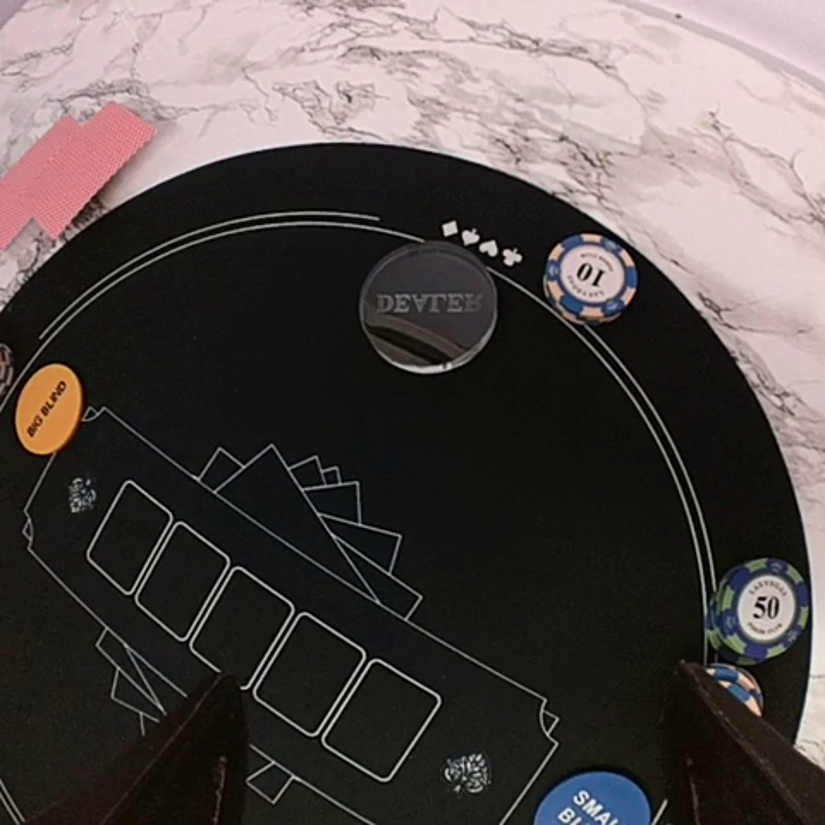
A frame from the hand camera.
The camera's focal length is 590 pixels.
the blue button seen at (598, 798) offset above or below gripper aim (wrist camera) - 140 mm down
the orange Big Blind button seen at (48, 404) distance (gripper tips) - 276 mm
gripper advance to level with the blue button seen at (598, 798) - 48 mm
the blue button seen at (598, 798) sideways distance from gripper - 59 mm to the right
